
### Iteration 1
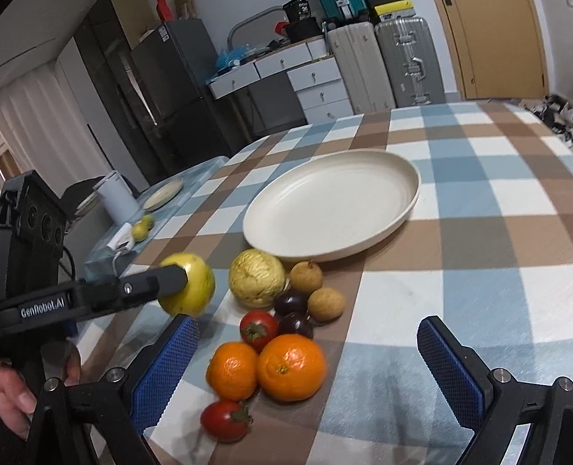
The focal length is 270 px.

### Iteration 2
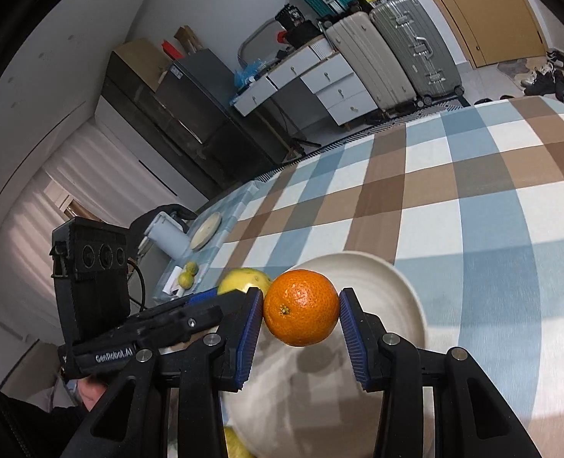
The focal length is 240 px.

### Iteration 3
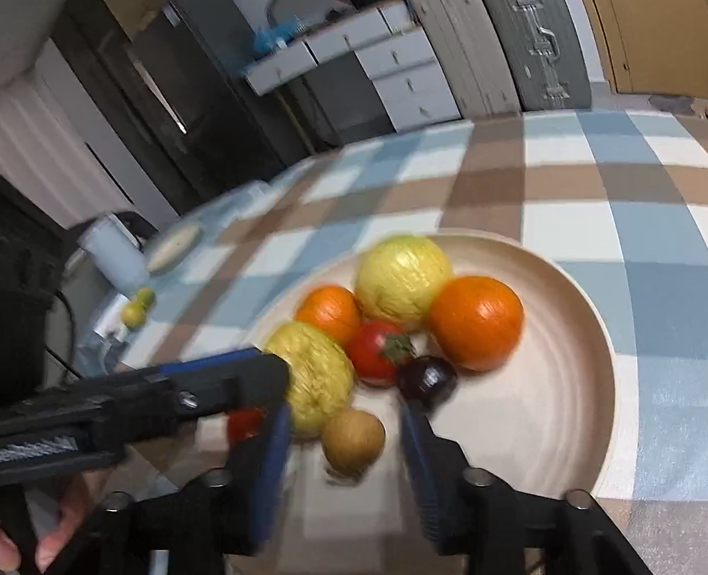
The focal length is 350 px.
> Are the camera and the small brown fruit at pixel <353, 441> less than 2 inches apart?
no
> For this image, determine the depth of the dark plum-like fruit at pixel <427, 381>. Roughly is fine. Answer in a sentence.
The dark plum-like fruit at pixel <427, 381> sits about 6 inches away.
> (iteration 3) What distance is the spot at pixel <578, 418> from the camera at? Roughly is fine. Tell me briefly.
The depth is 4 inches.
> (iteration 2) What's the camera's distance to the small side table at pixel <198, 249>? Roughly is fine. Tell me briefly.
Looks like 39 inches.
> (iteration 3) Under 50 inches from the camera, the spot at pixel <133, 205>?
no
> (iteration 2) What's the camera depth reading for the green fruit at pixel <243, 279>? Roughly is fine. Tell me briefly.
Roughly 7 inches from the viewpoint.
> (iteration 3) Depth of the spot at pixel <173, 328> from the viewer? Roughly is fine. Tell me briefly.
I'd estimate 14 inches.
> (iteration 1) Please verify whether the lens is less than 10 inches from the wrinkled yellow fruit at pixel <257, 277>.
yes
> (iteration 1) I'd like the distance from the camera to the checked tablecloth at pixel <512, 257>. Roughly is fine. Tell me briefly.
About 6 inches.
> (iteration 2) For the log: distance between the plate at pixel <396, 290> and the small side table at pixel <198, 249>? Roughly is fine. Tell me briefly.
Best guess: 37 inches.
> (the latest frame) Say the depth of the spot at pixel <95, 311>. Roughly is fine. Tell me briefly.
It's 42 inches away.
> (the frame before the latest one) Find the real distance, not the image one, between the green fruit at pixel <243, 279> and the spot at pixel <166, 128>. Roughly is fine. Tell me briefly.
Approximately 120 inches.
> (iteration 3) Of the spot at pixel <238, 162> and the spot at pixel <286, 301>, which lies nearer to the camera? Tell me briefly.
the spot at pixel <286, 301>
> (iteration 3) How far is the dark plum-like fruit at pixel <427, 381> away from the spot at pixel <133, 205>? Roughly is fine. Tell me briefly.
Straight line: 141 inches.
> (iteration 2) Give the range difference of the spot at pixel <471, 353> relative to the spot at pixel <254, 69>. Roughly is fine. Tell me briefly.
-74 inches, approximately.
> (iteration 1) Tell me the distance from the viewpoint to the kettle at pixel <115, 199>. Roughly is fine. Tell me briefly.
Close to 42 inches.
